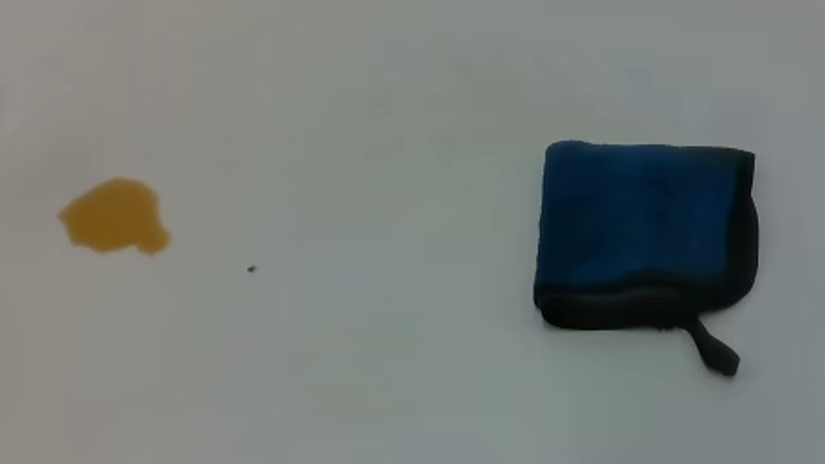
gripper opening for the stain at 116,217 ... 5.1cm.
the rag at 645,239 depth from viewpoint ... 56.5cm.
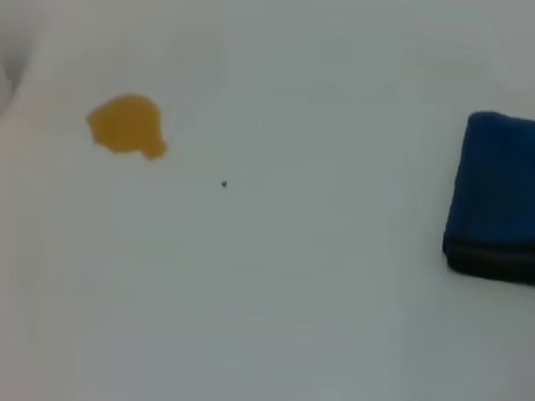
the stain at 129,126 depth from viewpoint ... 59.6cm.
